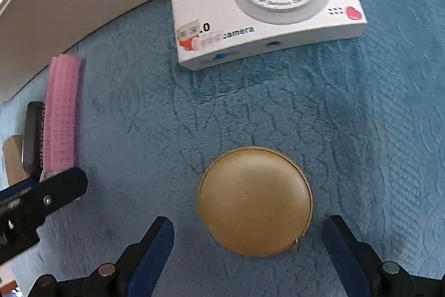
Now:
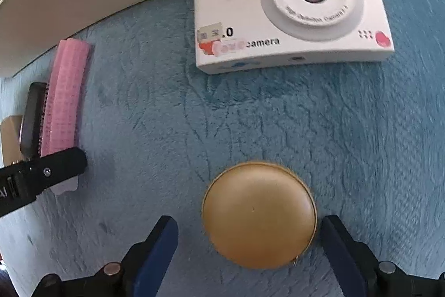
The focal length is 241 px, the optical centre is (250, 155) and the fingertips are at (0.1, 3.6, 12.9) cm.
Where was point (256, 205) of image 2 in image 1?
[249, 188]
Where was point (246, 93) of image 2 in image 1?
[230, 83]
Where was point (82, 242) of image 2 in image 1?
[90, 252]
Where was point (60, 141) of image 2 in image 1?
[61, 152]
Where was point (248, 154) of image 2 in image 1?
[238, 142]
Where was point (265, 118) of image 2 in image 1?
[250, 105]
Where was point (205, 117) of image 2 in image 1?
[194, 112]
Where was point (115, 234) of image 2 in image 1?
[120, 239]
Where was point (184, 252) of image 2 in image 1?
[186, 249]
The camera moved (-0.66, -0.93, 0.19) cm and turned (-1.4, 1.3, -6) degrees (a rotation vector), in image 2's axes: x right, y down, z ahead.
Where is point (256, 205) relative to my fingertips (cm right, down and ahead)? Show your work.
Match in image 1: (249, 188)
Lens distortion: small
Corrected for the turn = (249, 188) rotated by (1.4, -1.3, 6) degrees = (240, 181)
Parallax in y = 181 - 205 = -24 px
Pixels from centre = 181 - 155 = 26 px
Depth = (focal length * move down - pixels from centre * move ahead) / parallax = (241 * (-0.93) - 26 * 0.19) / (-24) = (-224.13 - 4.94) / (-24) = -229.07 / (-24) = 9.5 cm
Right of the camera = (x - centre x) * depth / focal length = (256 - 250) * 9.5 / 241 = 0.2 cm
Down from the camera = (y - centre y) * depth / focal length = (205 - 155) * 9.5 / 241 = 2.0 cm
From the fingertips = (right, down, depth) - fingertips = (0.2, 2.0, 9.5) - (0.1, 3.6, 12.9) = (0.1, -1.6, -3.4) cm
If I closed now, would that point be between the fingertips? no
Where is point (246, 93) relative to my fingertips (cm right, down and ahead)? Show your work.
Match in image 1: (230, 83)
Lens distortion: small
Corrected for the turn = (230, 83) rotated by (1.4, -1.3, 6) degrees = (232, 74)
Parallax in y = 74 - 93 = -19 px
Pixels from centre = 74 - 155 = -81 px
Depth = (focal length * move down - pixels from centre * move ahead) / parallax = (241 * (-0.93) - (-81) * 0.19) / (-19) = (-224.13 - (-15.39)) / (-19) = -208.74 / (-19) = 11.0 cm
Right of the camera = (x - centre x) * depth / focal length = (246 - 250) * 11.0 / 241 = -0.2 cm
Down from the camera = (y - centre y) * depth / focal length = (93 - 155) * 11.0 / 241 = -2.8 cm
From the fingertips = (right, down, depth) - fingertips = (-0.2, -2.8, 11.0) - (0.1, 3.6, 12.9) = (-0.3, -6.4, -1.9) cm
If I closed now, would that point be between the fingertips? no
